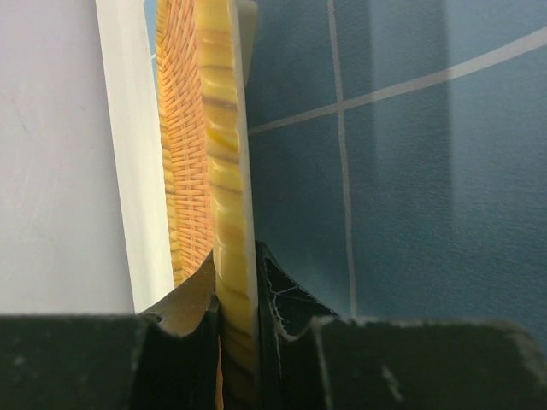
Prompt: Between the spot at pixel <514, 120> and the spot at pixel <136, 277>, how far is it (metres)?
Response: 0.627 m

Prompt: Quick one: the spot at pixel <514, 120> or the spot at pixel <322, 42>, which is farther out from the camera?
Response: the spot at pixel <322, 42>

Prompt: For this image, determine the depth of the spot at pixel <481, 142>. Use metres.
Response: 0.086 m

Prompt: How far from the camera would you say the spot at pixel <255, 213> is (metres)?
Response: 0.191 m

